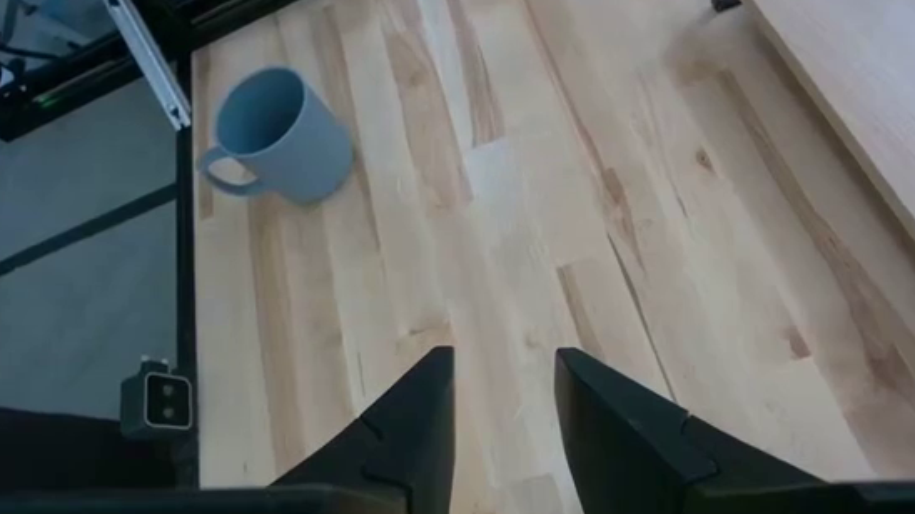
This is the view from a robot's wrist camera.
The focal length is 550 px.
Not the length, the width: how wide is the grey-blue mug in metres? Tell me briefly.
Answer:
The width across the grey-blue mug works out to 0.113 meters.
